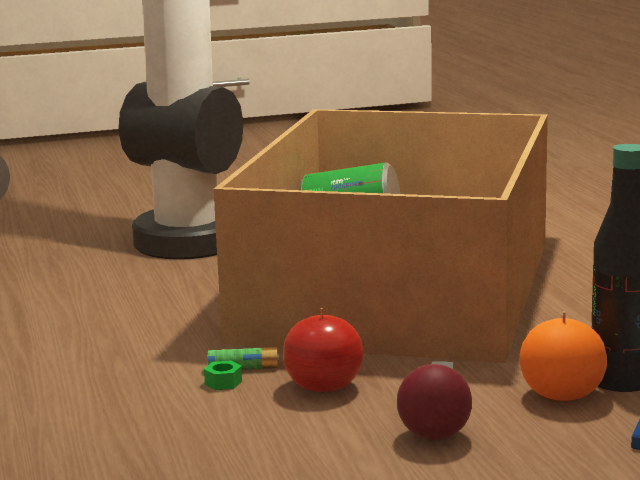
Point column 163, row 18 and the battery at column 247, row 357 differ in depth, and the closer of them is the battery at column 247, row 357.
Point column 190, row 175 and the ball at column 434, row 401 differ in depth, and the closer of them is the ball at column 434, row 401.
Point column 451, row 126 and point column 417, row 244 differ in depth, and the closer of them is point column 417, row 244.
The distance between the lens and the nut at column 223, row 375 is 1.3 metres.
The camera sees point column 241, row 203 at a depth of 1.4 metres.
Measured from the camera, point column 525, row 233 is 1.5 metres away.
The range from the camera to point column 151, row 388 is 1.4 metres.
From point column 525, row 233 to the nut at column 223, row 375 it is 0.4 metres.
